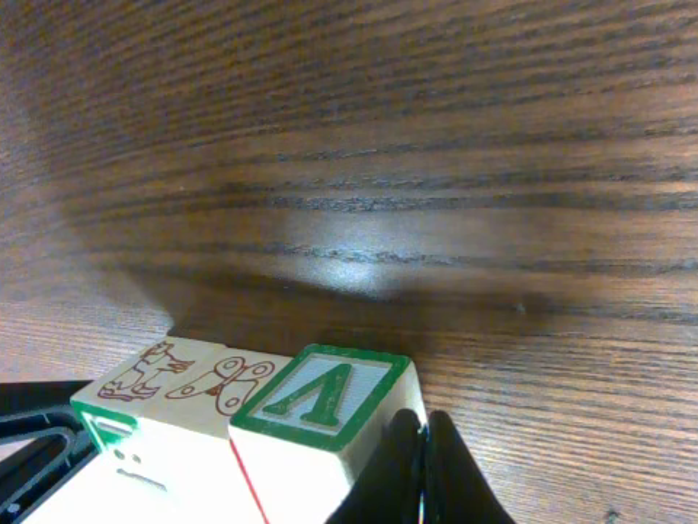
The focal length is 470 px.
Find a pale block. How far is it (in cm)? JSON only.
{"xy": [309, 427], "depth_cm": 9.0}
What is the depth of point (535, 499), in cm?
10.8
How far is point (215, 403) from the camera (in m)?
0.109
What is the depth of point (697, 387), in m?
0.080
